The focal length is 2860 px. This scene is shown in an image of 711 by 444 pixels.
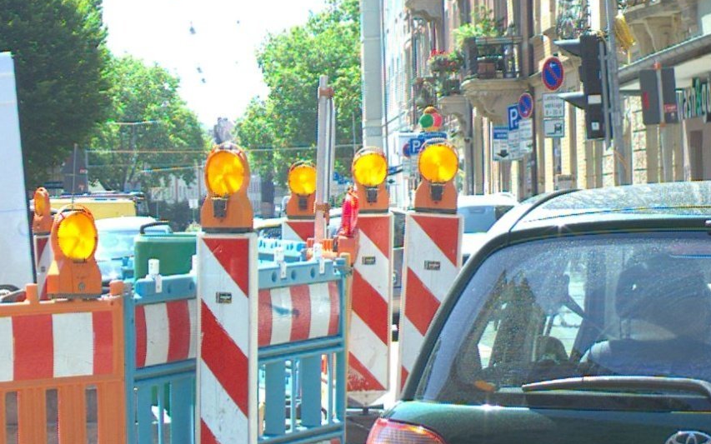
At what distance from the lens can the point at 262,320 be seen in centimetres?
1207

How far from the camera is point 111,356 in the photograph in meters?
11.5

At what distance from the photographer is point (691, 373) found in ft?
22.9

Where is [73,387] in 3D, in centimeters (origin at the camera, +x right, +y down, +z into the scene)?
(-116, 68, 1168)

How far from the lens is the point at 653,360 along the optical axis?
240 inches

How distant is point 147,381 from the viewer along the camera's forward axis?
38.4 feet

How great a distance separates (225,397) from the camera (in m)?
12.0

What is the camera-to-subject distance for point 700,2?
41.3 m

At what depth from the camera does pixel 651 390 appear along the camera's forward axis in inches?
235

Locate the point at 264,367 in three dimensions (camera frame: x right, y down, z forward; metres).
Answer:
(-0.38, 0.61, 12.08)

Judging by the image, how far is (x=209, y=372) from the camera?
478 inches
